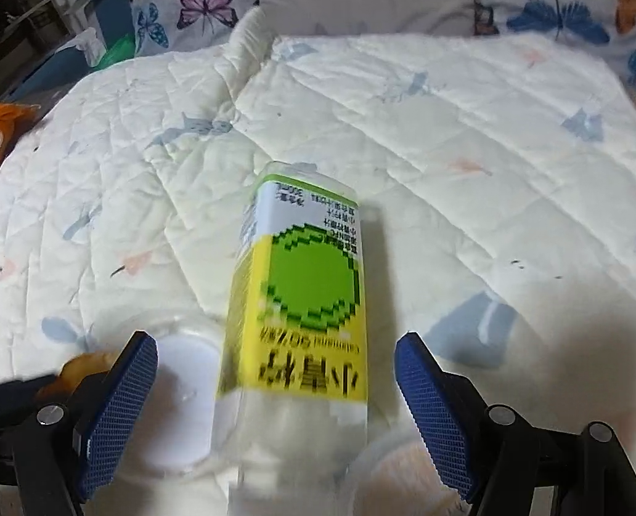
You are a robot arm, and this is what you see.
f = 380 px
### Using depth, how far is the surface at (556, 48) from the surface at (35, 230)?
Approximately 55.6cm.

### Using depth, how far is the surface at (328, 316) from the surface at (521, 15)?
Approximately 89.9cm.

### Using depth, how far is the surface at (415, 393) from the surface at (406, 32)?
Approximately 89.3cm.

### How far from the camera would you say the surface at (406, 32) is?
Approximately 76.7cm.

